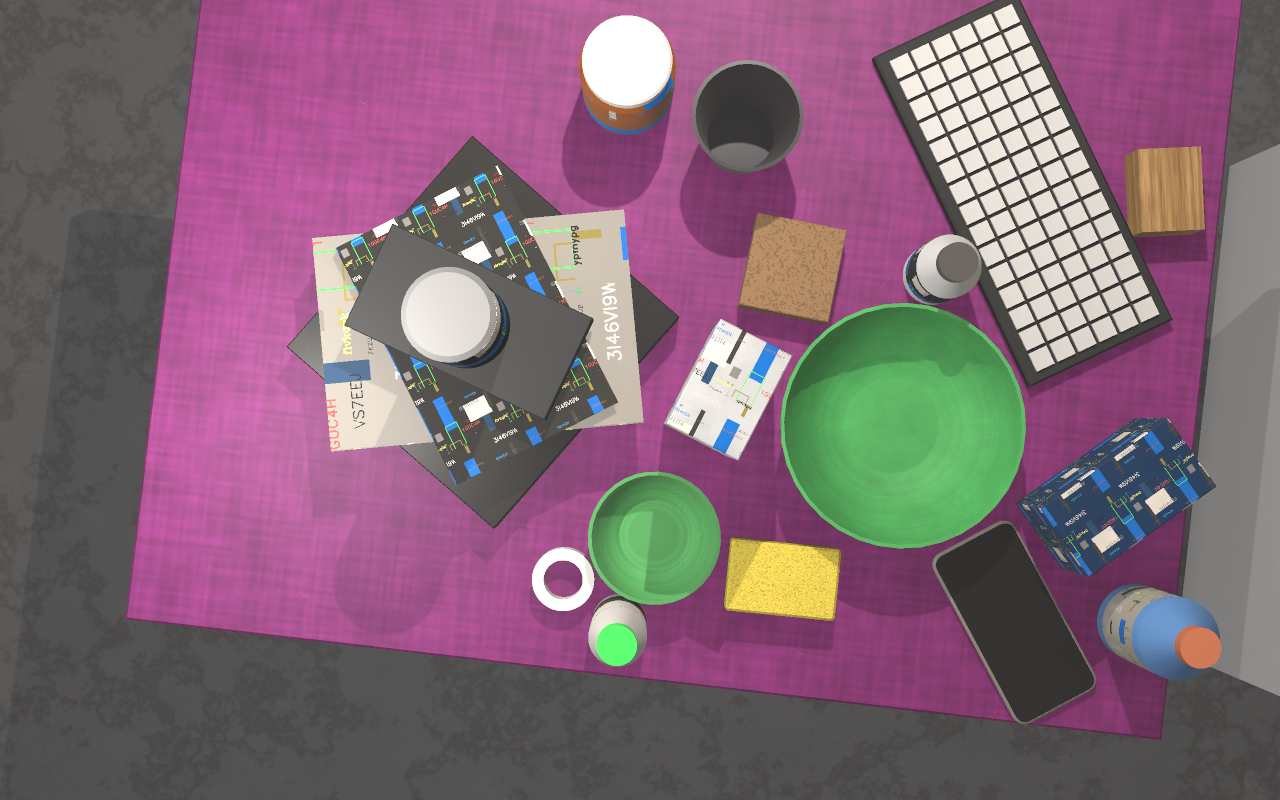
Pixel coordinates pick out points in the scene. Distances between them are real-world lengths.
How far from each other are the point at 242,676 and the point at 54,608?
0.27 meters

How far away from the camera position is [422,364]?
122.8 cm

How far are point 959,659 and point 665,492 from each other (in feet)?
0.92

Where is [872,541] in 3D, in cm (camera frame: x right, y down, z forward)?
(18.3, 11.1, 123.8)

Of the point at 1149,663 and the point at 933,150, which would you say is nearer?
the point at 1149,663

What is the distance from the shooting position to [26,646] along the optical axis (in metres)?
2.11

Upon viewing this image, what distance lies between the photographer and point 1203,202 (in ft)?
4.17

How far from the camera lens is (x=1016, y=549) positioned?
1.29 metres

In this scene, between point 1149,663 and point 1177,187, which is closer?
point 1149,663

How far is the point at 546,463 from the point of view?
1.27 meters

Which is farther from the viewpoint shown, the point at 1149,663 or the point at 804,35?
the point at 804,35

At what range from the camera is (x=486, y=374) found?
47.25 inches

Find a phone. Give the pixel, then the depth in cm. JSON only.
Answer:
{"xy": [1014, 622], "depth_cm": 129.3}

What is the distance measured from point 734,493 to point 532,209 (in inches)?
11.27

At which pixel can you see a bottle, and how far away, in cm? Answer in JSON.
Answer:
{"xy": [942, 270], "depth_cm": 119.7}

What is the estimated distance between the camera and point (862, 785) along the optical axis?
6.897ft

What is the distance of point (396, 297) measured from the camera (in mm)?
1201

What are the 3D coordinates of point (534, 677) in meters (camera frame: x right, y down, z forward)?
(-0.141, 0.372, 2.105)

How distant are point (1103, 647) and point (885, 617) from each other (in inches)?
7.17
